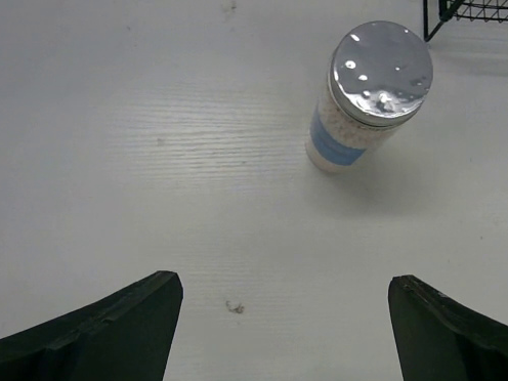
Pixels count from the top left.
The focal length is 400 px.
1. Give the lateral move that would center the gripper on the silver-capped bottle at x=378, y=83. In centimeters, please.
Just about 4.8 cm to the right.
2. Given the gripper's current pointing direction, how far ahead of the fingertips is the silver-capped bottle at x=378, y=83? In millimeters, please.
117 mm from the fingertips.
